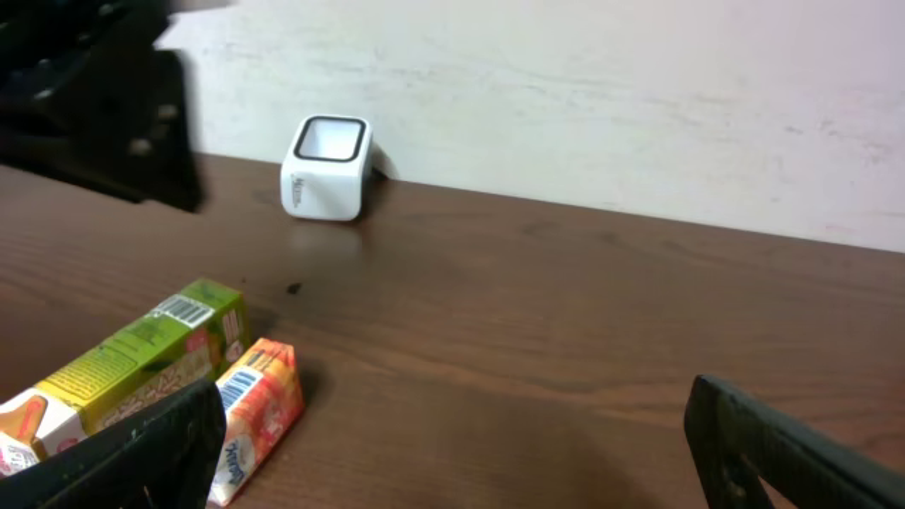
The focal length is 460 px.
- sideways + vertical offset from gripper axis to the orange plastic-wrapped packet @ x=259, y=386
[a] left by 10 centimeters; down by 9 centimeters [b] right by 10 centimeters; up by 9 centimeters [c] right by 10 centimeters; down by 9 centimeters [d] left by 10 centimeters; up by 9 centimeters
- a
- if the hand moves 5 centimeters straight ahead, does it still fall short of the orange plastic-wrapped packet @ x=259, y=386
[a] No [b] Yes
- b
